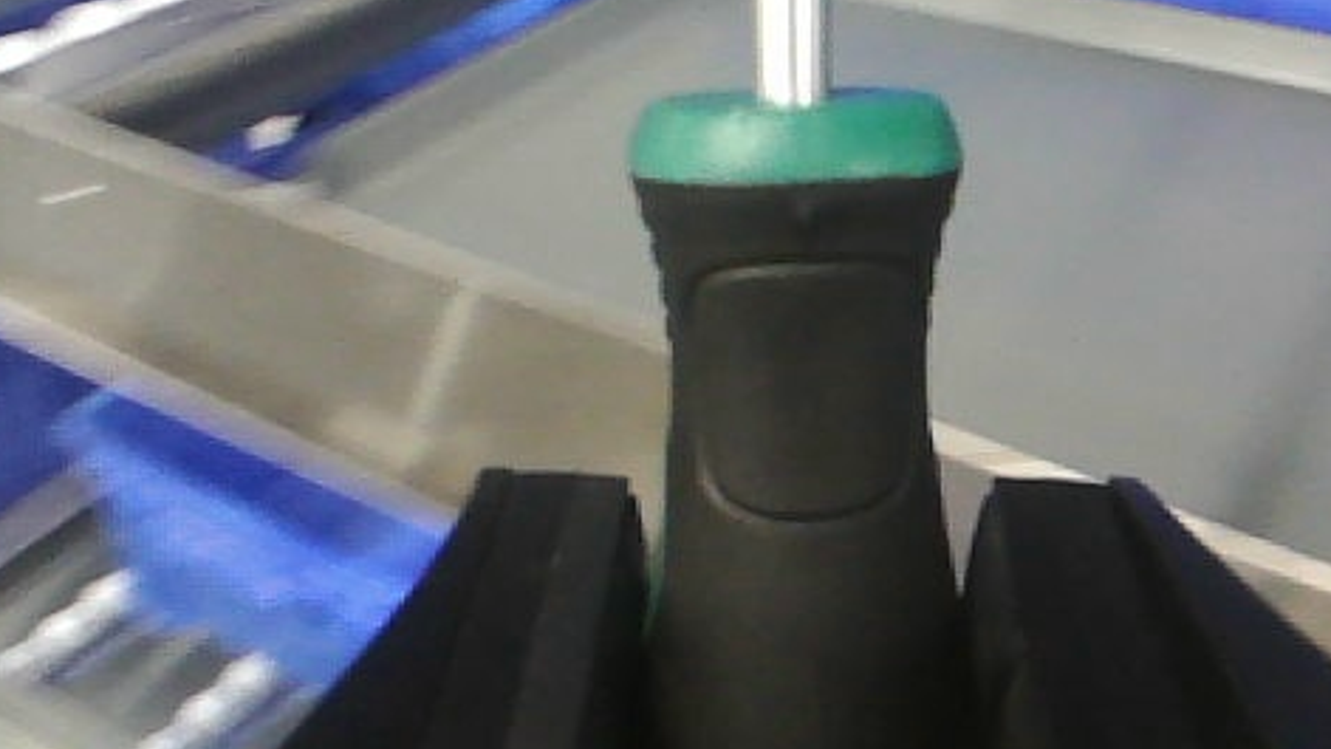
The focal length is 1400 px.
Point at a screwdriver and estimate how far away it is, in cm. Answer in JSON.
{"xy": [809, 682], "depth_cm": 9.6}
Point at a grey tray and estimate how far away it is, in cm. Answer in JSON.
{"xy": [1275, 272], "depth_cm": 38.7}
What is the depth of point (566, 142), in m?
0.455
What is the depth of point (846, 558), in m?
0.096
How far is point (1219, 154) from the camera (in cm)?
44.1
